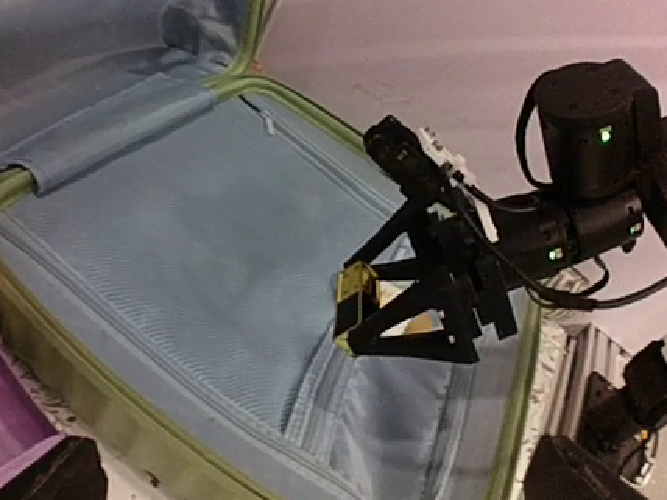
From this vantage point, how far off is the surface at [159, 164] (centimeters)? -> Looks like 44.9 centimeters.
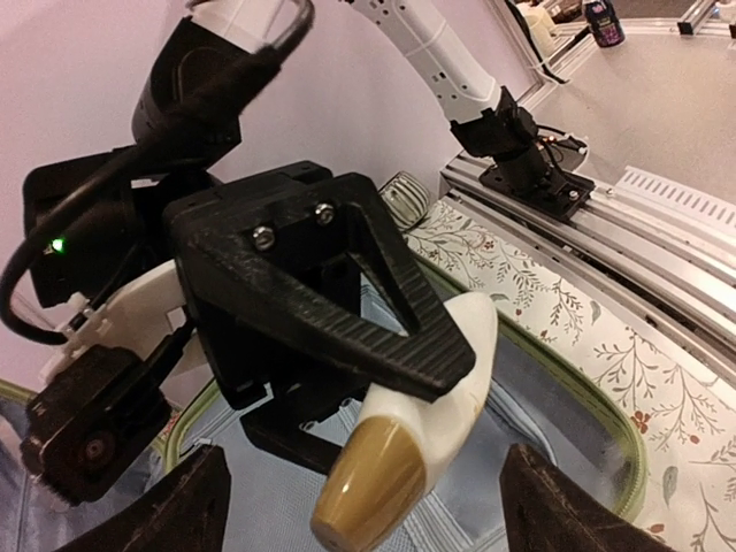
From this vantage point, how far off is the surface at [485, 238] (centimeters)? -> Looks like 50.2 centimeters.
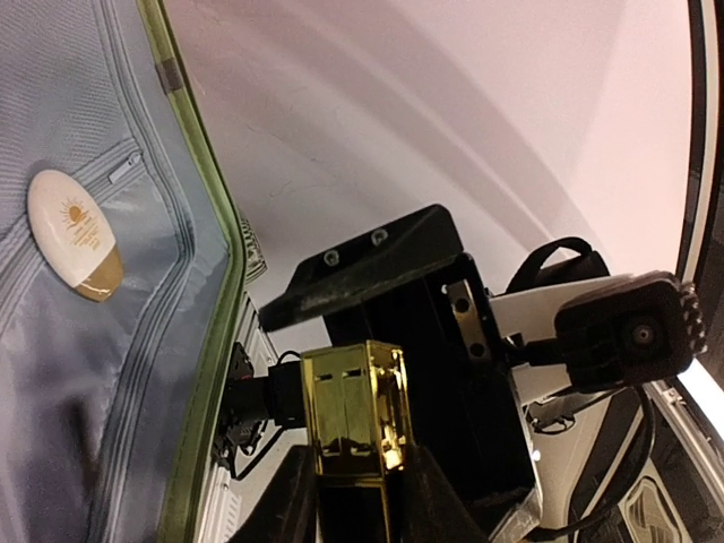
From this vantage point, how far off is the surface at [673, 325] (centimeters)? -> Looks like 9.4 centimeters.
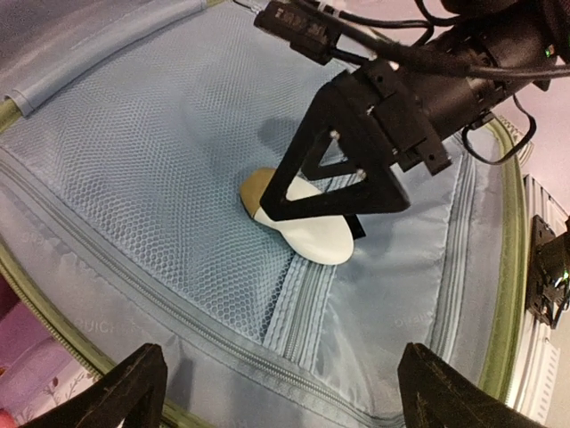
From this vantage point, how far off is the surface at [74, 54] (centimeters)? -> Looks like 19.9 centimeters.
